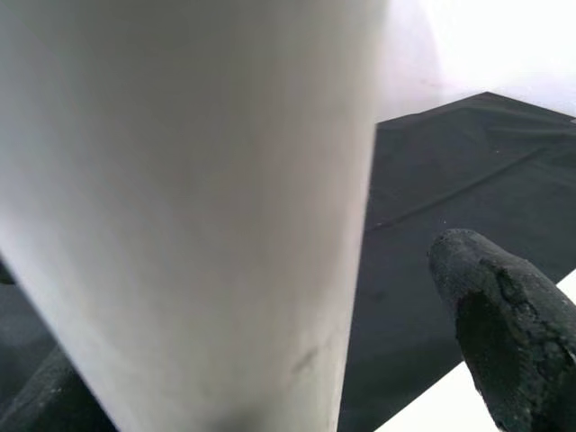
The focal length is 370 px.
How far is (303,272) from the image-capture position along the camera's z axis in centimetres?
6.3

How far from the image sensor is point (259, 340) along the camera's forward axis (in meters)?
0.062

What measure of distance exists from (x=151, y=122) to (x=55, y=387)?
5.1 centimetres

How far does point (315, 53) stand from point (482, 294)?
0.057 meters

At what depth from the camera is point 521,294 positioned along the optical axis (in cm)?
6.6

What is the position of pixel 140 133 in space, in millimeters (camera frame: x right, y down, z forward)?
(-20, -11, 49)

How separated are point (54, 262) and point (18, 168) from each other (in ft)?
0.045

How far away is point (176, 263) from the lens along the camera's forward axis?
0.056 metres

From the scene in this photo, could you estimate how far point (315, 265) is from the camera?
0.213 feet

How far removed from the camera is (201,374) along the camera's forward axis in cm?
6.2

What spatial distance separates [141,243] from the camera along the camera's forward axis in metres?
0.054

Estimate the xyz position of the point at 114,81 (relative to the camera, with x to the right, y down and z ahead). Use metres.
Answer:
(-0.022, -0.016, 0.046)

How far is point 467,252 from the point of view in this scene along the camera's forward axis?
8.1 centimetres

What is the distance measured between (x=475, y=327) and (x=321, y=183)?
0.043 m

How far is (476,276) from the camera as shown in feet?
0.251

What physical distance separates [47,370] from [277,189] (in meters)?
0.055

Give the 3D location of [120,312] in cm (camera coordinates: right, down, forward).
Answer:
(-2.6, 1.6, 5.7)
